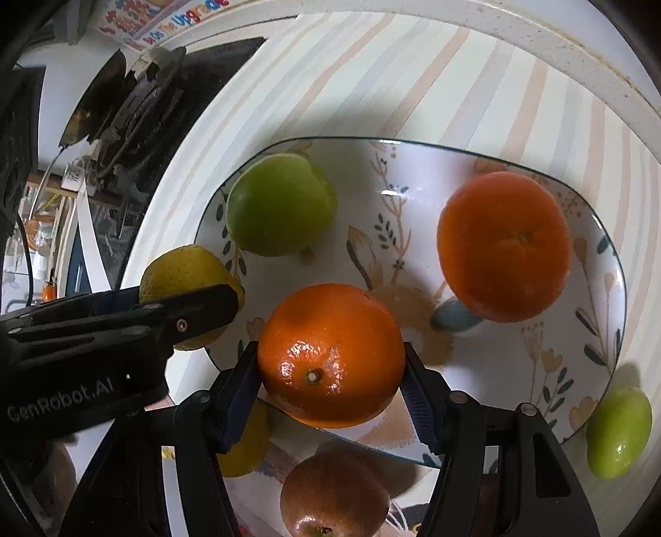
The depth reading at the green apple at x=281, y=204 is 110 millimeters.
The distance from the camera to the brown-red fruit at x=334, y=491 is 96 millimeters.
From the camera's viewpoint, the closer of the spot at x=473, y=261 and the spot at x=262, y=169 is the spot at x=473, y=261.
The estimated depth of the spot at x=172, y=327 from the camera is 77 millimeters.
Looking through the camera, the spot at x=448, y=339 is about 120 millimeters away.
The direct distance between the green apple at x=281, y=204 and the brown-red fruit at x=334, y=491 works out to 142 millimeters.
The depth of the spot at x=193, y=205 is 210 millimeters.
